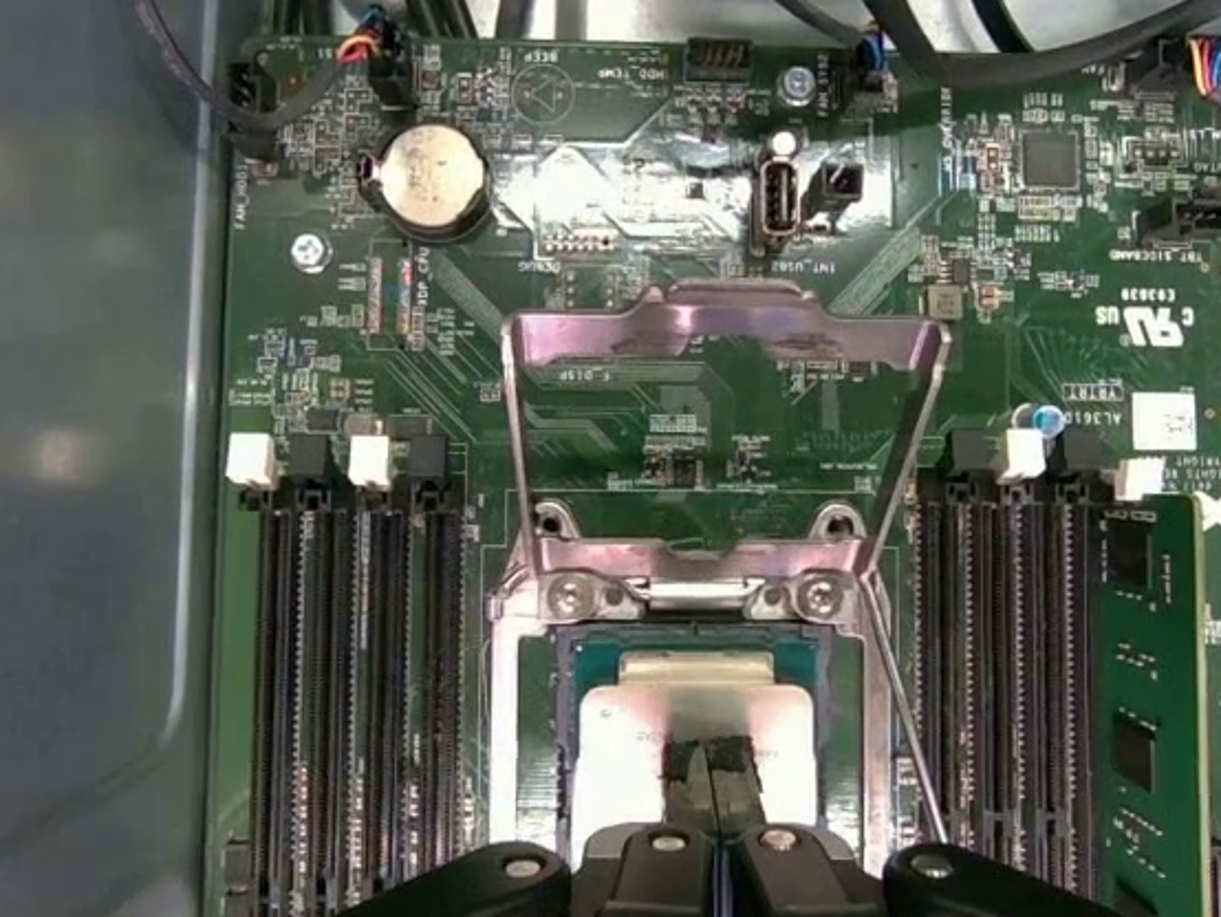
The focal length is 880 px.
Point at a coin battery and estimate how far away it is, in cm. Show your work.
Pixel: (430, 177)
Edge pixels: (401, 131), (456, 242)
Size in pixels = √((456 − 401)² + (242 − 131)²) = 124 px
Actual size ≈ 2.3 cm
Depth = focal length × actual size / size in pixels = 880 × 2.3 / 124 = 16.3 cm
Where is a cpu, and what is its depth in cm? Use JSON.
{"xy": [627, 717], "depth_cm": 15.8}
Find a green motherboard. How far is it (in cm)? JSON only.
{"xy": [309, 351], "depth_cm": 16.8}
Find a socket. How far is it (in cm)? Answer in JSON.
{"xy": [701, 585], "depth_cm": 16.3}
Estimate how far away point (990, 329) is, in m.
0.174
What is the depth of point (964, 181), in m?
0.176
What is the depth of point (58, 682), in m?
0.123
